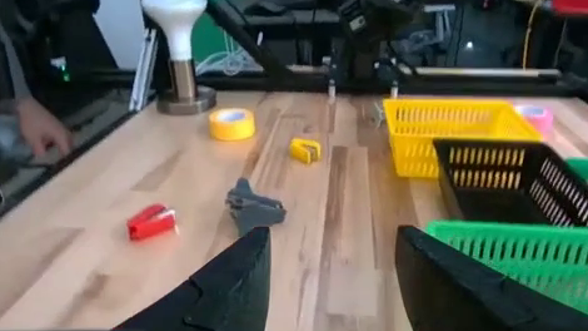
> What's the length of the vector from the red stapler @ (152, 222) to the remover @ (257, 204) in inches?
3.7 inches.
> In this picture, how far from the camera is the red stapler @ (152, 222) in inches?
14.1 inches.
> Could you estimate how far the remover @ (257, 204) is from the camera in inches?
14.4 inches.
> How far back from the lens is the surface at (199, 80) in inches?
29.6 inches.
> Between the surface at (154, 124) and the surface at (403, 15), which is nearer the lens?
The surface at (403, 15).
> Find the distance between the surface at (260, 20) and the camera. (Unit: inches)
44.4 inches.
